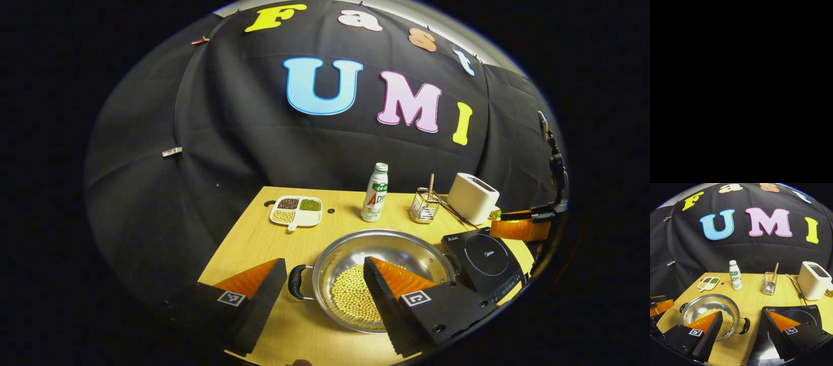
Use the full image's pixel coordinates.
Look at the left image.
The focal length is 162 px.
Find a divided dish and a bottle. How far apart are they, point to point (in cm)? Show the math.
Divided dish: at (297, 210), depth: about 50.7 cm
Bottle: at (374, 193), depth: about 46.2 cm
Offset across the image: about 24.4 cm
Depth offset = 50.7 - 46.2 = 4.5 cm
Straight-line distance = sqrt(offset across the image^2 + depth offset^2) = sqrt(24.4^2 + 4.5^2) = 24.8 cm
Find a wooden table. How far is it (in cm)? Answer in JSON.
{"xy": [264, 243], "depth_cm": 38.1}
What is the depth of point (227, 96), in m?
0.490
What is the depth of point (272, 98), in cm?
54.9
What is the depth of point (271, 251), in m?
0.358
